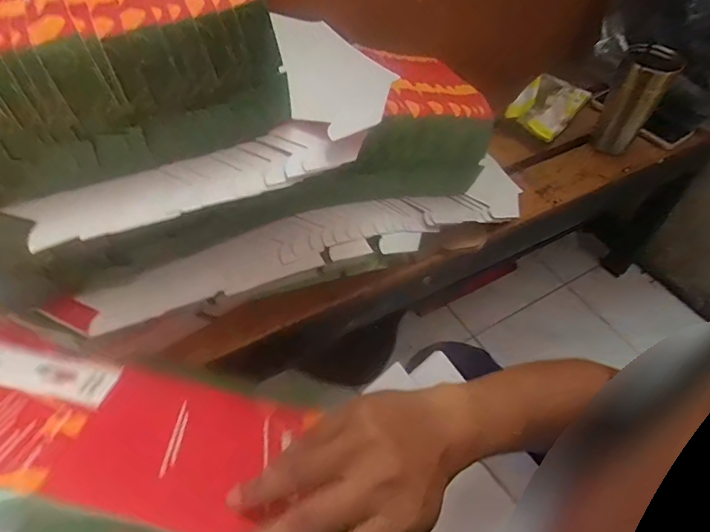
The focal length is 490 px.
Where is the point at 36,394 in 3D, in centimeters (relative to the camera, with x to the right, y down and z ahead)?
(-19.8, 8.0, 30.6)

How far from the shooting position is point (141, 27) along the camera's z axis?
1.107 feet

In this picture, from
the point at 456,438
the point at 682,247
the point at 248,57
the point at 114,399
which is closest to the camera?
the point at 456,438

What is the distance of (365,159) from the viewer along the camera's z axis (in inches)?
22.96

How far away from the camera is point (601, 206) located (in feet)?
2.743

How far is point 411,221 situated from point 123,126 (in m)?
0.342

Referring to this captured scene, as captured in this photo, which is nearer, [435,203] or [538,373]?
[538,373]

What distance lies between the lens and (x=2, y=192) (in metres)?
0.367

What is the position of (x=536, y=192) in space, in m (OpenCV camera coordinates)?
(0.267, -0.109, 0.723)

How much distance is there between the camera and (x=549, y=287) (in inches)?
44.26

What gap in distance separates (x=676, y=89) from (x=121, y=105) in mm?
714

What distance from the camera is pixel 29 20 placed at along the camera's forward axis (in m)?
0.332

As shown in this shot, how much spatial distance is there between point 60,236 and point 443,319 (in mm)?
845

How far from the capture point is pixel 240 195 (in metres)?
0.414

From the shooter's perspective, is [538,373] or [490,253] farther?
[490,253]

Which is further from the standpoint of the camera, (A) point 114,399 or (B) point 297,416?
(B) point 297,416

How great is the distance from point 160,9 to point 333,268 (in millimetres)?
284

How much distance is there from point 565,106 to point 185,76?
0.662 m

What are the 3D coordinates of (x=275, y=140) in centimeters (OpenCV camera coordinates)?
(-7.1, -11.3, 44.1)

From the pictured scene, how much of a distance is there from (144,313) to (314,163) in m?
0.221

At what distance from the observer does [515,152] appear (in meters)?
0.799

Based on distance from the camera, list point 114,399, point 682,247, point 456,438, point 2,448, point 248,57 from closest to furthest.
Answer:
point 2,448
point 456,438
point 114,399
point 248,57
point 682,247

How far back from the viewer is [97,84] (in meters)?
0.342
